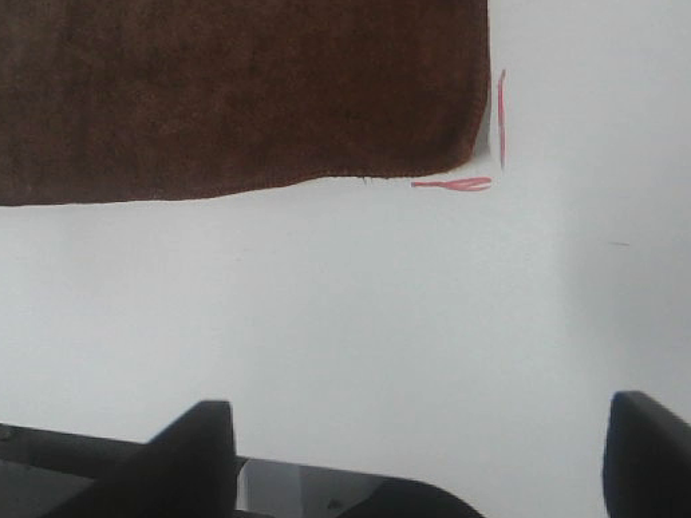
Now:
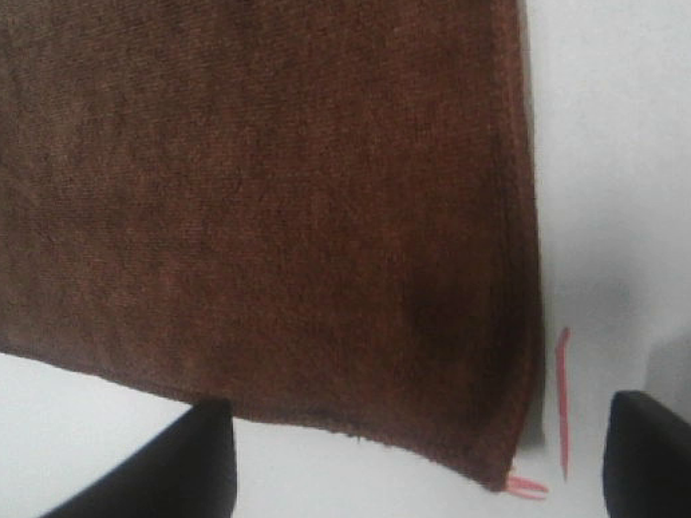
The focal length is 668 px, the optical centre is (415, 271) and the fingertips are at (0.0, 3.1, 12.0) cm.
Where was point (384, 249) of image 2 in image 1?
[390, 42]
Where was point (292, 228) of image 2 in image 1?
[324, 41]
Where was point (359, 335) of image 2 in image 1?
[368, 107]
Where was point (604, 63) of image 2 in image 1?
out of view
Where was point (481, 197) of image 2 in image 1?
out of view
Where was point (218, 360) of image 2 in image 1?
[254, 154]
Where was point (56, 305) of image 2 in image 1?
[103, 150]
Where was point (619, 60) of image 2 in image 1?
out of view
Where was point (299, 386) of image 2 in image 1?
[320, 155]
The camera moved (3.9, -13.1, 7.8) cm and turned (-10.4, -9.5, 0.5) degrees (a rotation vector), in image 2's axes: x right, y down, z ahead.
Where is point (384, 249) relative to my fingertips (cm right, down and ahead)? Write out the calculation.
Same point in image 1: (390, 42)
Lens distortion: small
Corrected for the turn = (390, 42) rotated by (10.4, 9.5, -0.5) degrees = (501, -107)
Shift in y = -107 − 249 = -356 px
Pixels from centre = -107 − 271 = -378 px
Depth = (focal length × move down − pixels from centre × move ahead) ÷ shift = (668 × (-13.1) − (-378) × 7.8) ÷ (-356) = (-8750.8 − (-2948.4)) ÷ (-356) = -5802.4 ÷ (-356) = 16.3 cm
Right of the camera = (x − centre x) × depth ÷ focal length = (384 − 415) × 16.3 ÷ 668 = -0.8 cm
Down from the camera = (y − centre y) × depth ÷ focal length = (249 − 271) × 16.3 ÷ 668 = -0.5 cm
From the fingertips = (right, down, depth) − fingertips = (-0.8, -0.5, 16.3) − (0.0, 3.1, 12.0) = (-0.8, -3.6, 4.3) cm
Would closing now pinch that exact spot? no
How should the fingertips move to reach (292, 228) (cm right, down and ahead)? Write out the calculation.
Same point in image 1: (324, 41)
Lens distortion: small
Corrected for the turn = (324, 41) rotated by (10.4, 9.5, -0.5) degrees = (430, -102)
Shift in y = -102 − 228 = -330 px
Pixels from centre = -102 − 271 = -373 px
Depth = (focal length × move down − pixels from centre × move ahead) ÷ shift = (668 × (-13.1) − (-373) × 7.8) ÷ (-330) = (-8750.8 − (-2909.4)) ÷ (-330) = -5841.4 ÷ (-330) = 17.7 cm
Right of the camera = (x − centre x) × depth ÷ focal length = (292 − 415) × 17.7 ÷ 668 = -3.3 cm
Down from the camera = (y − centre y) × depth ÷ focal length = (228 − 271) × 17.7 ÷ 668 = -1.1 cm
From the fingertips = (right, down, depth) − fingertips = (-3.3, -1.1, 17.7) − (0.0, 3.1, 12.0) = (-3.3, -4.2, 5.7) cm
Would closing now pinch that exact spot? no
